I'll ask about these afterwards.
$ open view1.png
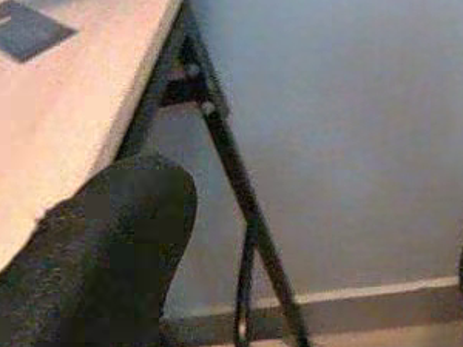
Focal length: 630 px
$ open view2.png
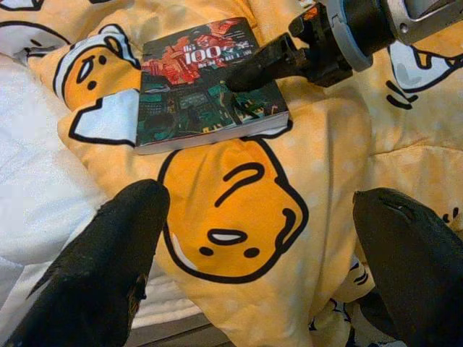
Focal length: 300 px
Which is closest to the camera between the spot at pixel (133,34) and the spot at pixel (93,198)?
the spot at pixel (93,198)
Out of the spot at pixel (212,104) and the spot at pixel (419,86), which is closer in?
the spot at pixel (212,104)
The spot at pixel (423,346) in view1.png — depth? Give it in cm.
94.1 centimetres
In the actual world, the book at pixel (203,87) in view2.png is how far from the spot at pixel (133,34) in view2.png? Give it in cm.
13.6 centimetres
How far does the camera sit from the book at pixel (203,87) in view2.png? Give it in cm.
30.2 centimetres
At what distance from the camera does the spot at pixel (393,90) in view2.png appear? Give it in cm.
32.5 centimetres
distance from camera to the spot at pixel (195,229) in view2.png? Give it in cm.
24.6 centimetres
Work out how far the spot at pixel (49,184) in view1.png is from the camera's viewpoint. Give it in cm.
35.2 centimetres
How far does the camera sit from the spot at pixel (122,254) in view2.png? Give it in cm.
6.7 centimetres
